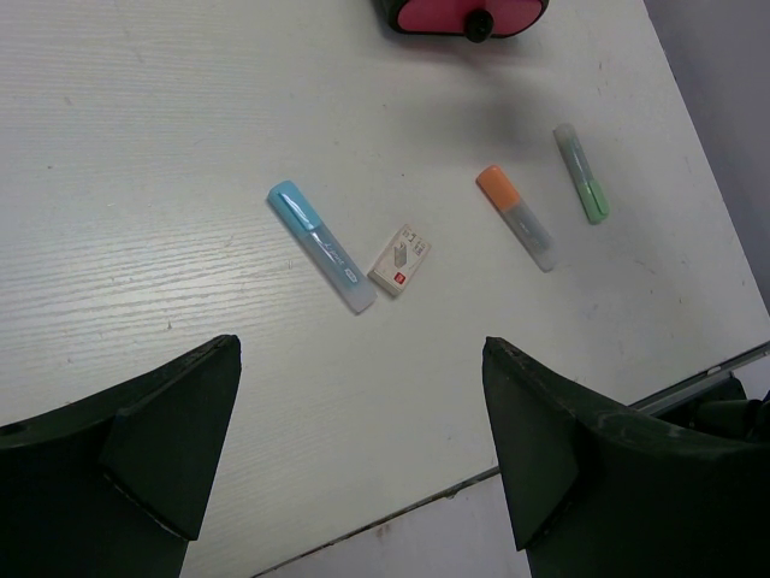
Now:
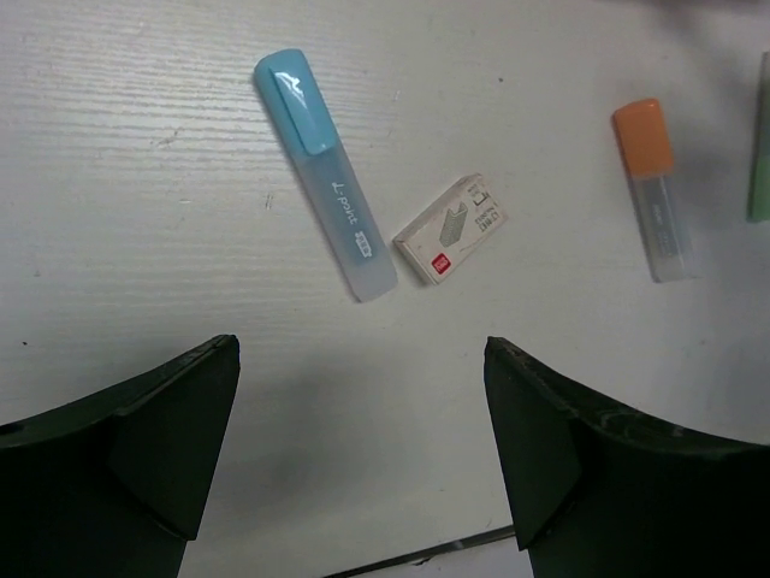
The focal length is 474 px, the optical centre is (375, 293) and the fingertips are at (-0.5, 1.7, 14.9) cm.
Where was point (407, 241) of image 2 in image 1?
[376, 269]
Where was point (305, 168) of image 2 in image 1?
[307, 240]
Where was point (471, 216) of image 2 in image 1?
[409, 248]
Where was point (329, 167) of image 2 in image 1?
[320, 236]
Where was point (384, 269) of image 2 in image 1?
[367, 288]
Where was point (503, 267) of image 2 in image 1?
[440, 277]
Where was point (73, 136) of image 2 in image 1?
[179, 248]
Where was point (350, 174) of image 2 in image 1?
[333, 238]
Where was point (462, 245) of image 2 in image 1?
[409, 265]
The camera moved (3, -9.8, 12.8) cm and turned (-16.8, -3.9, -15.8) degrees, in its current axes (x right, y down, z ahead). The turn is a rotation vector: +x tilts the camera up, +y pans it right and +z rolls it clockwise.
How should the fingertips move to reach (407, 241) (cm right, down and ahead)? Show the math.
Same point in image 1: (376, 269)
Lens distortion: small
With the camera's turn undone = (376, 269) rotated by (16.8, 3.9, 15.8) degrees = (436, 131)
Shift in y = 131 - 241 = -110 px
Pixels from centre = 131 - 293 = -162 px
Depth = (focal length * move down - pixels from centre * move ahead) / shift = (474 * (-9.8) - (-162) * 12.8) / (-110) = (-4645.2 - (-2073.6)) / (-110) = -2571.6 / (-110) = 23.4 cm
Right of the camera = (x - centre x) * depth / focal length = (407 - 375) * 23.4 / 474 = 1.6 cm
Down from the camera = (y - centre y) * depth / focal length = (241 - 293) * 23.4 / 474 = -2.6 cm
Offset = (right, down, depth) - fingertips = (1.6, -2.6, 23.4) - (-0.5, 1.7, 14.9) = (2.1, -4.3, 8.5) cm
Between the fingers? no
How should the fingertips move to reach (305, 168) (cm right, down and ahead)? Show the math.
Same point in image 1: (307, 240)
Lens distortion: small
With the camera's turn undone = (307, 240) rotated by (16.8, 3.9, 15.8) degrees = (374, 79)
Shift in y = 79 - 168 = -89 px
Pixels from centre = 79 - 293 = -214 px
Depth = (focal length * move down - pixels from centre * move ahead) / shift = (474 * (-9.8) - (-214) * 12.8) / (-89) = (-4645.2 - (-2739.2)) / (-89) = -1906 / (-89) = 21.4 cm
Right of the camera = (x - centre x) * depth / focal length = (305 - 375) * 21.4 / 474 = -3.2 cm
Down from the camera = (y - centre y) * depth / focal length = (168 - 293) * 21.4 / 474 = -5.6 cm
Offset = (right, down, depth) - fingertips = (-3.2, -5.6, 21.4) - (-0.5, 1.7, 14.9) = (-2.7, -7.3, 6.5) cm
Between the fingers? no
